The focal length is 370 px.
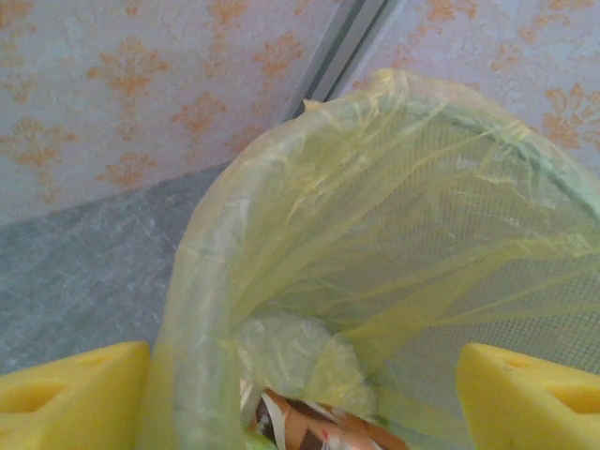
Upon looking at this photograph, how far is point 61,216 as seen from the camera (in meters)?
0.36

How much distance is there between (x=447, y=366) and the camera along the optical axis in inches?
11.06

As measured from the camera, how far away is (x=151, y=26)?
9.96 inches

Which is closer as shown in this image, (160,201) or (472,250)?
(472,250)

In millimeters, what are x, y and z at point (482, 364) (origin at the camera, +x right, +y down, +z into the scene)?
(40, 32, 82)

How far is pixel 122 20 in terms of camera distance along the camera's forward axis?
0.778 feet

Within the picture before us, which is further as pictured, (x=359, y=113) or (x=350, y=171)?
(x=350, y=171)

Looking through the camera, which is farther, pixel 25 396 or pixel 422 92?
pixel 422 92

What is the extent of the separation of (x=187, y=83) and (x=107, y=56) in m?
0.07

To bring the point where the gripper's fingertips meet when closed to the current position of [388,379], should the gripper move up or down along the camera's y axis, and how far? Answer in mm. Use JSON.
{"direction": "down", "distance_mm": 106}

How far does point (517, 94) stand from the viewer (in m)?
0.29

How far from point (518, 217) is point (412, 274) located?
85 millimetres

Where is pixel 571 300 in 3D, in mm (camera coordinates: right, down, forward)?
(163, 48, 221)

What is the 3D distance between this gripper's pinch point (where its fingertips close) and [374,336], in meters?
0.25

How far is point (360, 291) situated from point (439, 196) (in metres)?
0.12

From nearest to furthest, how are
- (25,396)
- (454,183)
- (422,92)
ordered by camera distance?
(25,396) → (422,92) → (454,183)

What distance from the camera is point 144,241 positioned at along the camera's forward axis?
0.38m

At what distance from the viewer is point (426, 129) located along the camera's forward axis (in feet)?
0.61

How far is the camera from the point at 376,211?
0.23m

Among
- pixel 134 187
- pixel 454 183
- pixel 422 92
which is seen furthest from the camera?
pixel 134 187

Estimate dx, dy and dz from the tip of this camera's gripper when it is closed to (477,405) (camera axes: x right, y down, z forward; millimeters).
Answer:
(40, 7, -9)

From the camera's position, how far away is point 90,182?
352 millimetres

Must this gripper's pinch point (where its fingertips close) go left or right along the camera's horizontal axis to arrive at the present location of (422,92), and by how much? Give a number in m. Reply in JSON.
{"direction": "right", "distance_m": 0.056}

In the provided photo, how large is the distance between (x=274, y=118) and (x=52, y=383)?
412 mm

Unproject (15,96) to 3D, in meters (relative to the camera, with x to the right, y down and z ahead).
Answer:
(-0.190, -0.083, 0.239)

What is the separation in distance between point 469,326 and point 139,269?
0.989 ft
